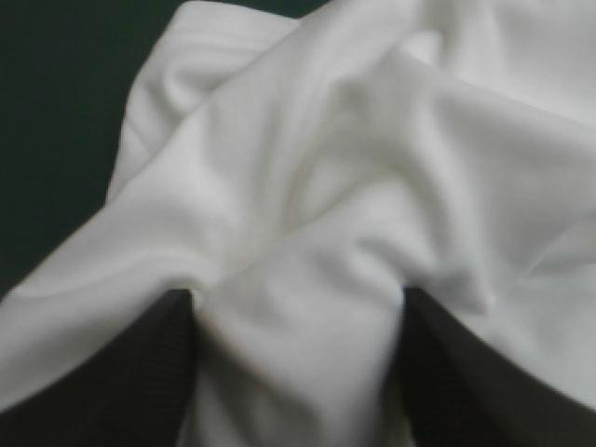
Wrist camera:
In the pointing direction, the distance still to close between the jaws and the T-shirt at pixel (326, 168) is 0.024 m.
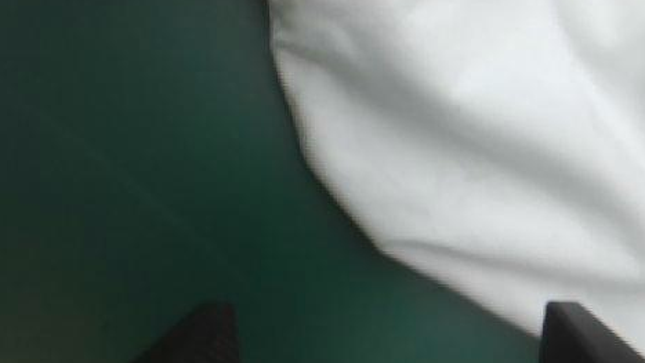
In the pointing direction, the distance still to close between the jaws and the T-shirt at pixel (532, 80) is 0.105 m.
